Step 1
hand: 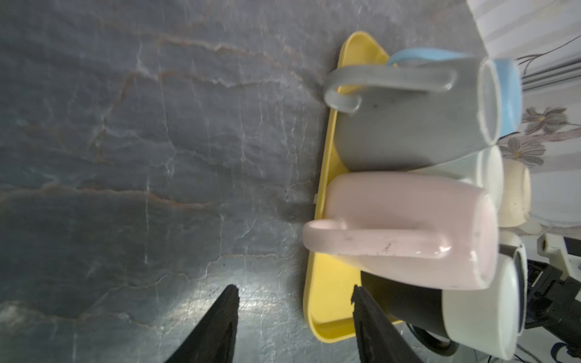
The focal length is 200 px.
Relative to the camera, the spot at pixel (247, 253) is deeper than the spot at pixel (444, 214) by 3 cm.
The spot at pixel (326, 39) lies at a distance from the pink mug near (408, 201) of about 16 cm.
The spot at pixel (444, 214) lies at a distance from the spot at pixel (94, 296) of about 19 cm.
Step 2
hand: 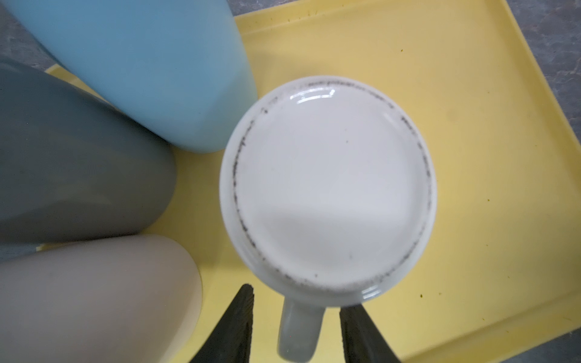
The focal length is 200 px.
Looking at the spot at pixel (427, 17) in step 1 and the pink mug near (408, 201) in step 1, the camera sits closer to the pink mug near (408, 201) in step 1.
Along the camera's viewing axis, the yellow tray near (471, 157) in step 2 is 16 cm out.
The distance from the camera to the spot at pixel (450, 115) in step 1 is 12 cm.
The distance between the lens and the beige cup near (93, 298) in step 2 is 7 cm.
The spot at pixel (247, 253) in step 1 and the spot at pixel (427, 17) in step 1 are 42 cm apart.
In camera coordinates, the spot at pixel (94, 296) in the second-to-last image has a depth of 10 cm.
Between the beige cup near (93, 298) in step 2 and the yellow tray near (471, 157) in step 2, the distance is 24 cm.
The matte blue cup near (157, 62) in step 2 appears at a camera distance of 8 cm.
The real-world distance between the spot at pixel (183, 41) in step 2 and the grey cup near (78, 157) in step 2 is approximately 7 cm.
